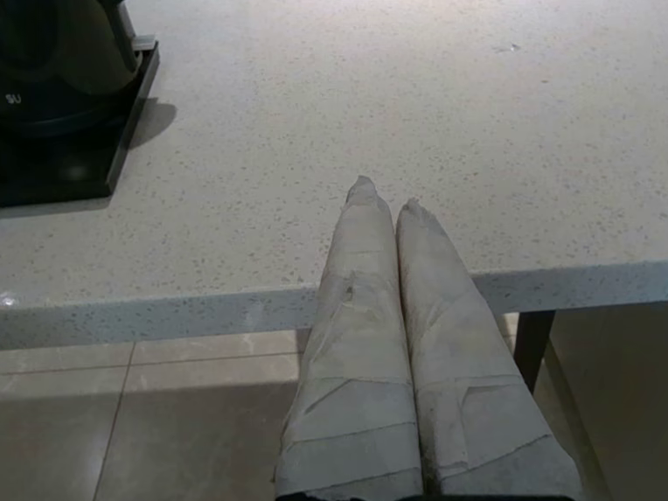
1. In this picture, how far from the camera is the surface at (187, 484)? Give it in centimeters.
110.5 centimeters
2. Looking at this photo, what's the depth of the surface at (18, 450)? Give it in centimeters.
116.9 centimeters
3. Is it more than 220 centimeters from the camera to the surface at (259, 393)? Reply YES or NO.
NO
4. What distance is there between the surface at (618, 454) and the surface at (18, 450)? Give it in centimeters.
115.8 centimeters
